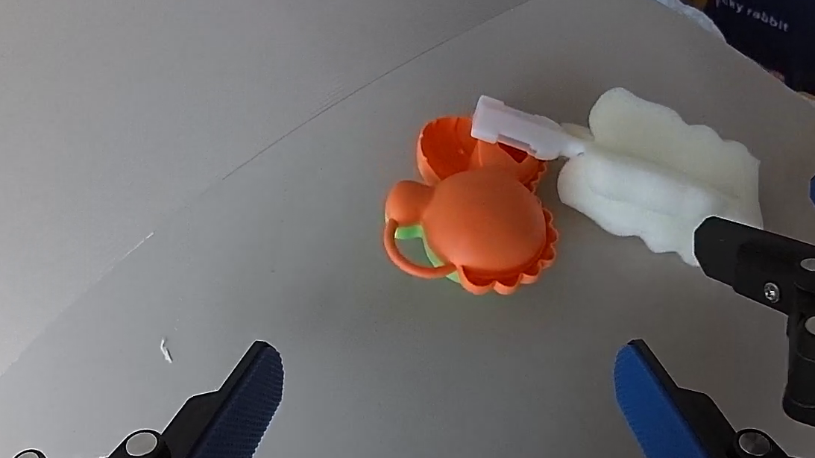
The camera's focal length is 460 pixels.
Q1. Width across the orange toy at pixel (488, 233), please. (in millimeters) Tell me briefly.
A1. For the orange toy at pixel (488, 233), the width is 37 mm.

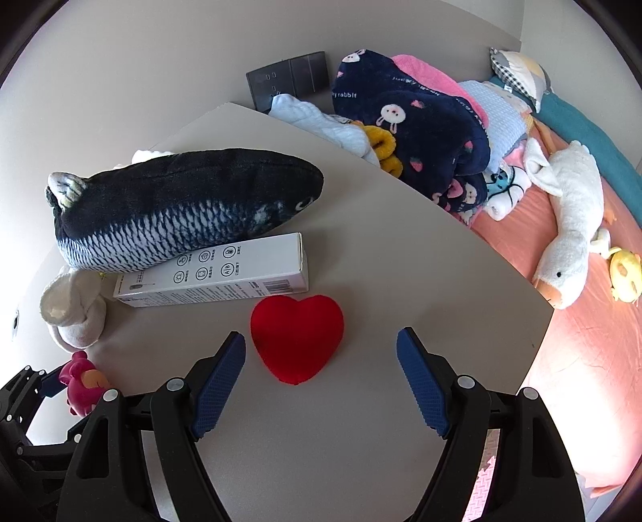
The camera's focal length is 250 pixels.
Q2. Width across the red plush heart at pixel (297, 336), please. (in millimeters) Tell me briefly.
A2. For the red plush heart at pixel (297, 336), the width is 44 mm.

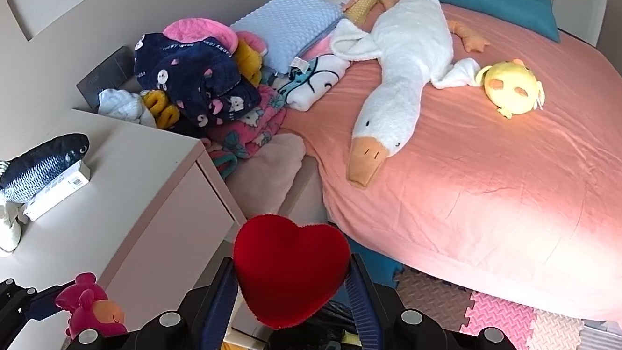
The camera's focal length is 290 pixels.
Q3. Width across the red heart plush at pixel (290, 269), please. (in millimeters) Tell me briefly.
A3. For the red heart plush at pixel (290, 269), the width is 42 mm.

